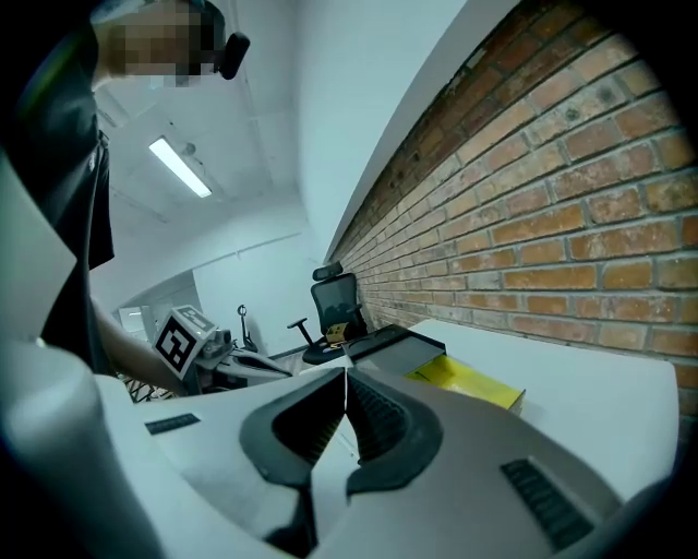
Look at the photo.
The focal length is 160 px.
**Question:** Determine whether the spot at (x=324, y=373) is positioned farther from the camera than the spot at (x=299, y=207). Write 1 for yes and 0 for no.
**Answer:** 0

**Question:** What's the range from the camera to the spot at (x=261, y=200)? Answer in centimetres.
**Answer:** 270.4

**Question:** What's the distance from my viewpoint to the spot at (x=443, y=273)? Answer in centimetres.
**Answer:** 55.4

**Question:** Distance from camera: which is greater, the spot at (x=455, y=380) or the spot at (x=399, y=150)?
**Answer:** spot at (x=399, y=150)

